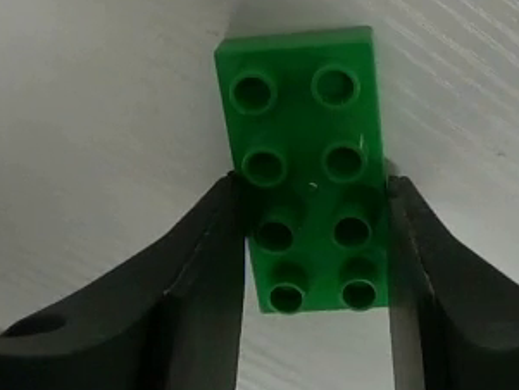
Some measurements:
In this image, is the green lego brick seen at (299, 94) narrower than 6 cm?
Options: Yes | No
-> Yes
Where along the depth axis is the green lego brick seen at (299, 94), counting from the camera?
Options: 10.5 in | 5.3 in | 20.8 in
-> 5.3 in
